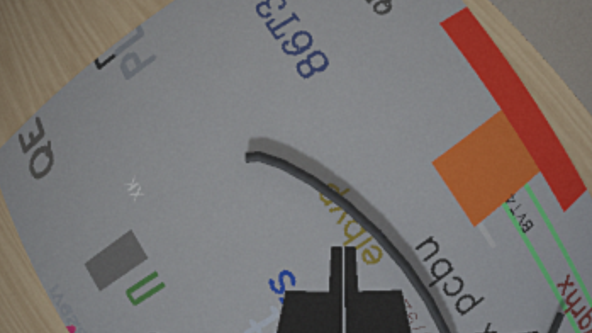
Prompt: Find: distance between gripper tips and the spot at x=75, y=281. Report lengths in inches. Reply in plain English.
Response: Straight-line range from the fingertips to the spot at x=75, y=281: 7.5 inches.

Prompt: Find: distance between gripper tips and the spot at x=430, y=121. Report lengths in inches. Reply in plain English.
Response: Straight-line range from the fingertips to the spot at x=430, y=121: 4.6 inches.

